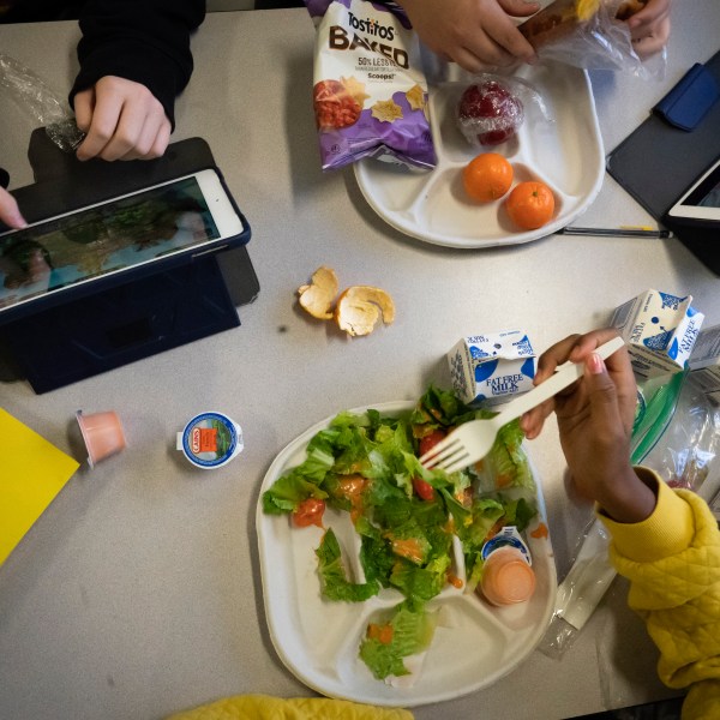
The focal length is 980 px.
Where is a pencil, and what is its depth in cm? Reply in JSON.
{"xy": [616, 232], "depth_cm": 88.9}
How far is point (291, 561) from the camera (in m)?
0.79
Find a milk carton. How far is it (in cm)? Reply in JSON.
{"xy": [658, 331], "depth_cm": 79.2}
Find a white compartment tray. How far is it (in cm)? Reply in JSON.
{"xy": [343, 624], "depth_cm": 77.3}
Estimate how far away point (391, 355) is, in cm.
84.8
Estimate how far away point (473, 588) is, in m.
0.78
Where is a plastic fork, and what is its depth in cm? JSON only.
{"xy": [487, 429], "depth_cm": 74.2}
